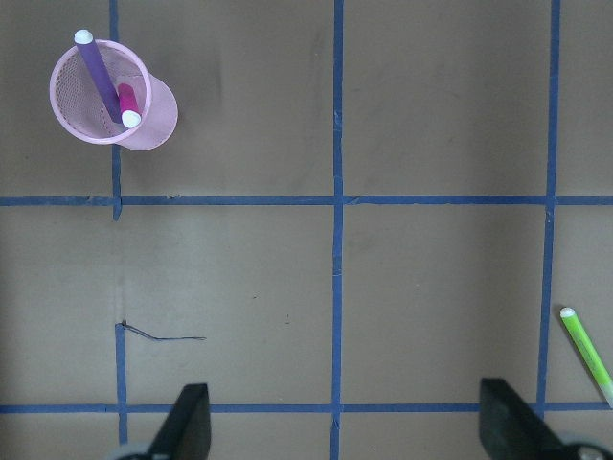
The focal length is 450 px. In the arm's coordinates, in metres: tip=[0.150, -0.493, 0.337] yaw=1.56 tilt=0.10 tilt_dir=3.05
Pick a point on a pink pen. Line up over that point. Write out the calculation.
Pink pen: pixel (127, 104)
Where the gripper would land: (318, 278)
Gap right in the image ≈ -0.175 m
Gap up in the image ≈ 0.175 m
Image right, in the arm's axes = (cos(yaw), sin(yaw)) = (cos(1.56), sin(1.56)) = (0.011, 1.000)
Image up, in the arm's axes = (-sin(yaw), cos(yaw)) = (-1.000, 0.011)
Move = gap right * image right + gap up * image up = -0.175 * (0.011, 1.000) + 0.175 * (-1.000, 0.011) = (-0.177, -0.173) m
Target = tip + move = (0.150, -0.493) + (-0.177, -0.173) = (-0.027, -0.666) m
Distance to move = sqrt((-0.177)^2 + (-0.173)^2) = 0.248 m
Already lined up (within 0.02 m)? 0.248 >= 0.02, so no
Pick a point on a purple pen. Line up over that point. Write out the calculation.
Purple pen: pixel (99, 78)
Where the gripper would land: (318, 278)
Gap right in the image ≈ -0.187 m
Gap up in the image ≈ 0.190 m
Image right, in the arm's axes = (cos(yaw), sin(yaw)) = (cos(1.56), sin(1.56)) = (0.011, 1.000)
Image up, in the arm's axes = (-sin(yaw), cos(yaw)) = (-1.000, 0.011)
Move = gap right * image right + gap up * image up = -0.187 * (0.011, 1.000) + 0.190 * (-1.000, 0.011) = (-0.192, -0.185) m
Target = tip + move = (0.150, -0.493) + (-0.192, -0.185) = (-0.042, -0.678) m
Distance to move = sqrt((-0.192)^2 + (-0.185)^2) = 0.267 m
Already lined up (within 0.02 m)? 0.267 >= 0.02, so no
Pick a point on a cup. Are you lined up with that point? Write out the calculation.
Cup: pixel (154, 126)
Where the gripper would land: (318, 278)
Gap right in the image ≈ -0.156 m
Gap up in the image ≈ 0.158 m
Image right, in the arm's axes = (cos(yaw), sin(yaw)) = (cos(1.56), sin(1.56)) = (0.011, 1.000)
Image up, in the arm's axes = (-sin(yaw), cos(yaw)) = (-1.000, 0.011)
Move = gap right * image right + gap up * image up = -0.156 * (0.011, 1.000) + 0.158 * (-1.000, 0.011) = (-0.160, -0.154) m
Target = tip + move = (0.150, -0.493) + (-0.160, -0.154) = (-0.010, -0.647) m
Distance to move = sqrt((-0.160)^2 + (-0.154)^2) = 0.222 m
Lined up (within 0.02 m)? 0.222 >= 0.02, so no
